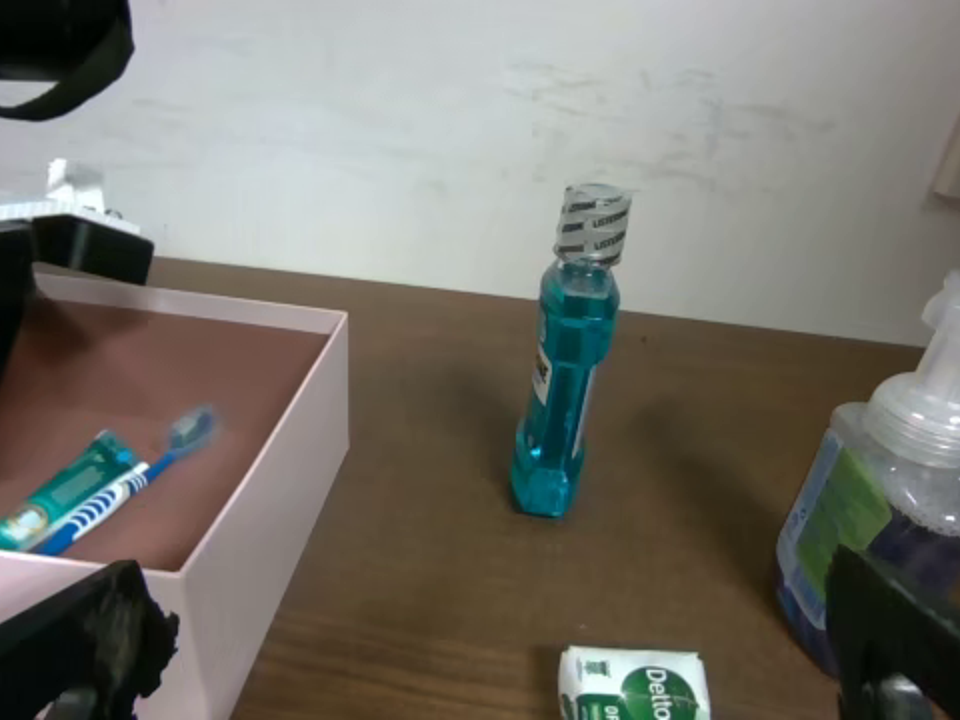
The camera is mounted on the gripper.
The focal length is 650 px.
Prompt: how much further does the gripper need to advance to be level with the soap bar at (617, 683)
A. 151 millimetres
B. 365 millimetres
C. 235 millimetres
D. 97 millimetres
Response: D

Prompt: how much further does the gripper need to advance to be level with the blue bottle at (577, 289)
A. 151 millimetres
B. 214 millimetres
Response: B

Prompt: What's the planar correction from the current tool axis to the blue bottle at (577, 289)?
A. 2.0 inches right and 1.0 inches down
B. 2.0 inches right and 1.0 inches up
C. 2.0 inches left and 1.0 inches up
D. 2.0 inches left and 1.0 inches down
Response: A

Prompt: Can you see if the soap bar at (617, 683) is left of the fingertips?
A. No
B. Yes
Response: A

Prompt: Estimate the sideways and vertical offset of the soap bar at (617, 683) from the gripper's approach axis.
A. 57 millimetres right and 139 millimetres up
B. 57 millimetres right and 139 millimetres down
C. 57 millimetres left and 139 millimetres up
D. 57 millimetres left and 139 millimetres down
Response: B

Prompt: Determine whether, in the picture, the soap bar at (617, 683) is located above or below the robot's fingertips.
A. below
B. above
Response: A

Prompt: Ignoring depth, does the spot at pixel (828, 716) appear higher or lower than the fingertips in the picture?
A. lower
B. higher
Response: A

